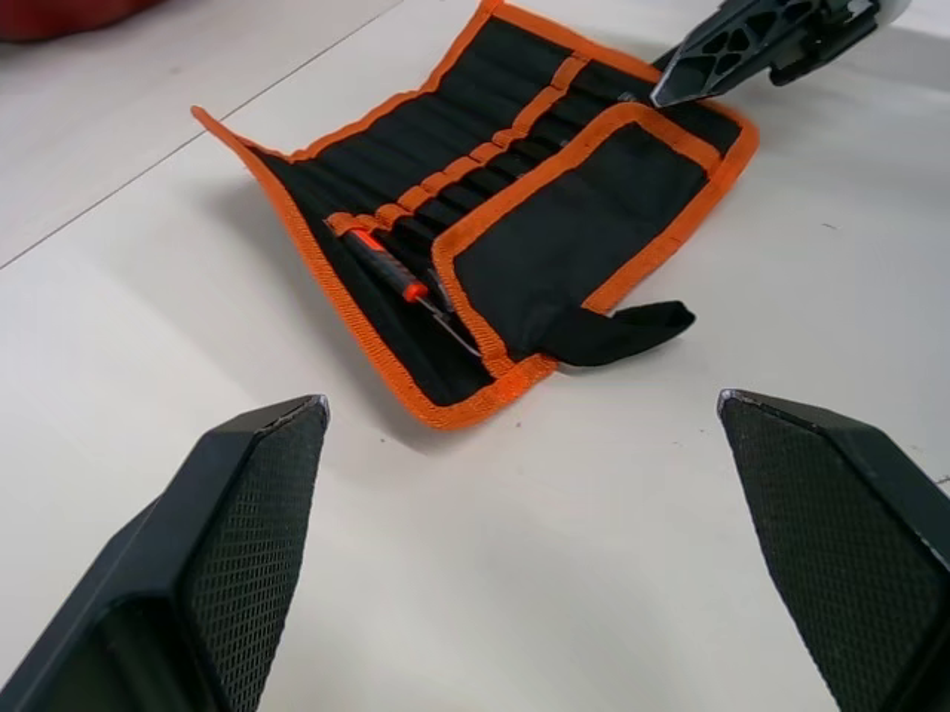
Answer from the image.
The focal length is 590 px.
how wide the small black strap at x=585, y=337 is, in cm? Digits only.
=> 1.7
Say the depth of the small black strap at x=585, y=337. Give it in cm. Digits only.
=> 21.4
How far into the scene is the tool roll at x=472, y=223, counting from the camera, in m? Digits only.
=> 0.246
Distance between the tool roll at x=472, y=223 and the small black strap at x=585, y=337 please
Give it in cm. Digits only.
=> 7.2
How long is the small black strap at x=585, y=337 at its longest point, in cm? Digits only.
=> 5.2
